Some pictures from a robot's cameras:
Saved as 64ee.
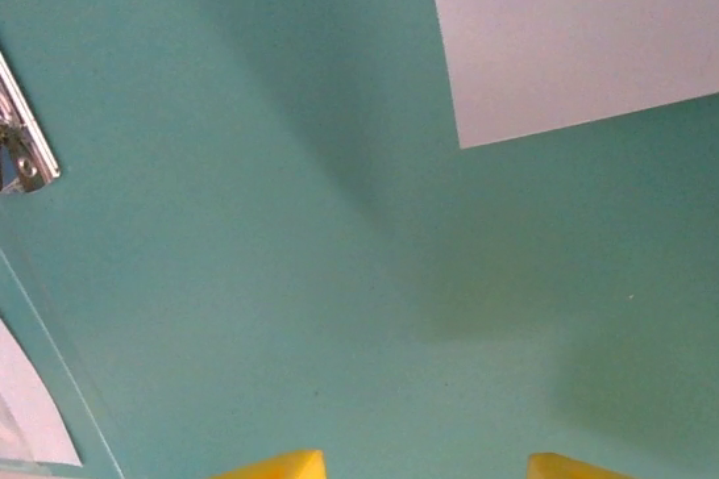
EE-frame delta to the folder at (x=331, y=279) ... Left 2.1 centimetres, up 2.4 centimetres, forward 3.4 centimetres.
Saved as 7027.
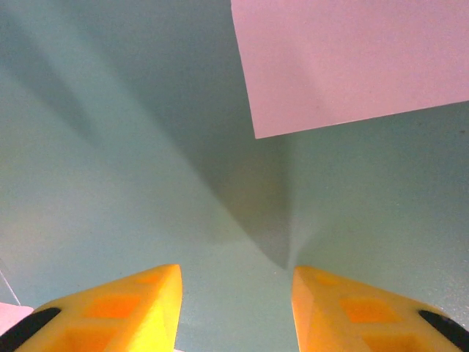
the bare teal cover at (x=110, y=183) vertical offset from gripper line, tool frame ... Up 2.1 centimetres.
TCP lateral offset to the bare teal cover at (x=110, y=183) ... Left 4.8 centimetres.
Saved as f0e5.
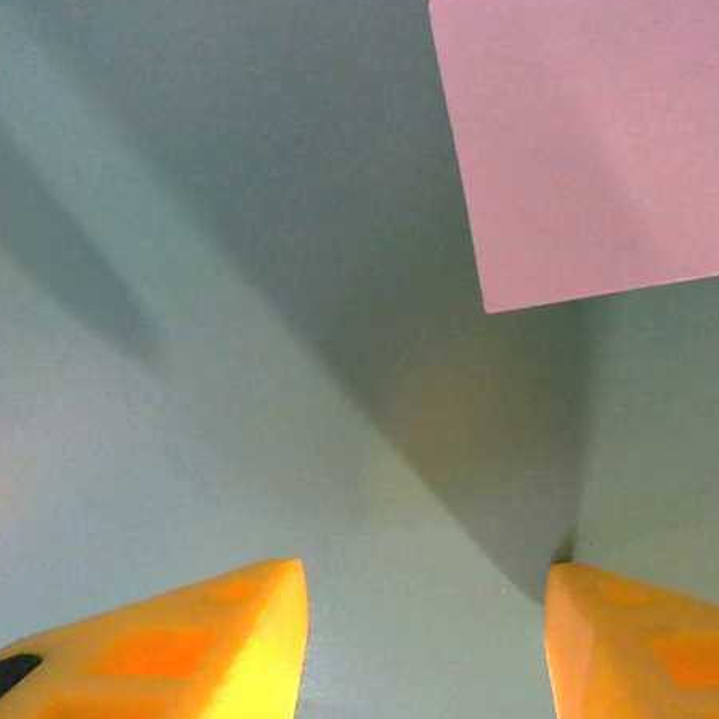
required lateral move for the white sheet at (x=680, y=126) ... Right.
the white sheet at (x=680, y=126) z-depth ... 5.8 centimetres.
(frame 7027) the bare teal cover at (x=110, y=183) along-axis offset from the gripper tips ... 2.6 centimetres.
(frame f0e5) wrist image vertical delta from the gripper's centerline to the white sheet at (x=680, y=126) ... Up 6.6 centimetres.
